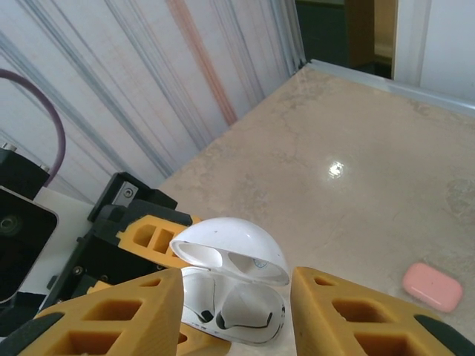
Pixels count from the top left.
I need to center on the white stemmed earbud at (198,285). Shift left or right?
My answer: left.
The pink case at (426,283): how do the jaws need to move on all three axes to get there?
It needs 0.237 m right, 0.213 m down and 0.200 m forward.
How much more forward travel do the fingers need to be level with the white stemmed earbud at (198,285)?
It's 0.008 m.
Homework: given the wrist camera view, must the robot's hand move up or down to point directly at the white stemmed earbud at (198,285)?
Down, in the camera frame.
